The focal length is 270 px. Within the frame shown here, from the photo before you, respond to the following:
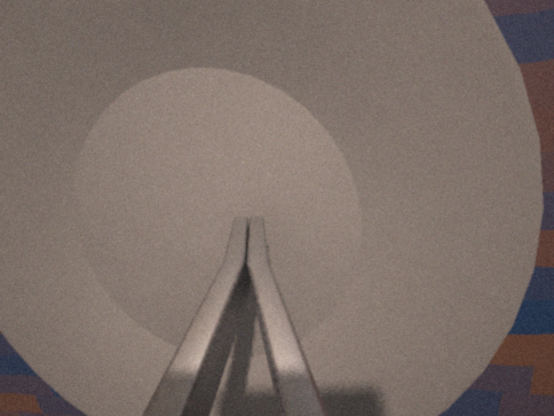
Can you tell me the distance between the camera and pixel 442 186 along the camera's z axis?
0.287 feet

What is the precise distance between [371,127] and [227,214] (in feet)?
0.203

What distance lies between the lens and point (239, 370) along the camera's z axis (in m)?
0.126

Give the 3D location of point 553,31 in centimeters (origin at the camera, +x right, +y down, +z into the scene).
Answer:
(8.3, -5.3, 8.5)

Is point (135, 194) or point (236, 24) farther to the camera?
point (135, 194)

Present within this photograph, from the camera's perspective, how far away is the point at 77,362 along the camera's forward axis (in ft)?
0.422

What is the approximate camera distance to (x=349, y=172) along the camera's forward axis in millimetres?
100

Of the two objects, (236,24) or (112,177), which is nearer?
(236,24)

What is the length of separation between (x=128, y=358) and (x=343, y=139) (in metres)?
0.140

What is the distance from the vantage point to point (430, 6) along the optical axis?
7.3 cm

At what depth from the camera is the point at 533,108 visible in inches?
3.55

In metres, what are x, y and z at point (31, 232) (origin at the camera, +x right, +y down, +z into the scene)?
(-0.110, 0.011, 0.120)

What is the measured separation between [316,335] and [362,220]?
0.176ft

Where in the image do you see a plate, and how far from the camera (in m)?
(278, 130), 0.100 m

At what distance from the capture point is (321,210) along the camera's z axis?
0.104 metres

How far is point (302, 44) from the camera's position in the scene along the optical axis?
87mm

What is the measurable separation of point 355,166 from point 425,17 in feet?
0.145
